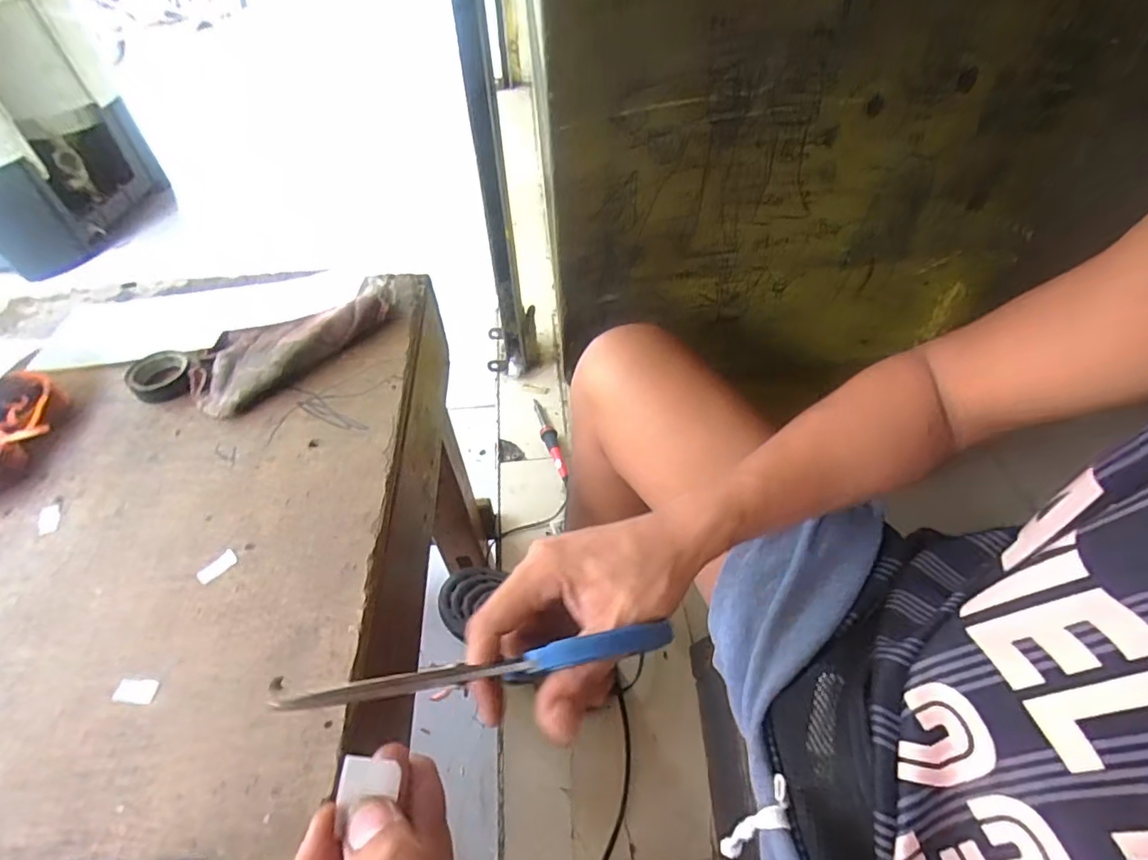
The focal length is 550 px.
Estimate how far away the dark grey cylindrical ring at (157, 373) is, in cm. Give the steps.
Endpoints: (124, 377), (189, 377)
Real size ≈ 5.3 cm
Apparent size = 189 − 124 = 65 px
Distance = focal length × real size / apparent size = 550 × 5.3 / 65 = 44.8 cm
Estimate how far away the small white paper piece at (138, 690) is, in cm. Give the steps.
Endpoints: (115, 689), (156, 693)
Real size ≈ 2.3 cm
Apparent size = √((156 − 115)² + (693 − 689)²) = 41 px
Distance = focal length × real size / apparent size = 550 × 2.3 / 41 = 30.9 cm
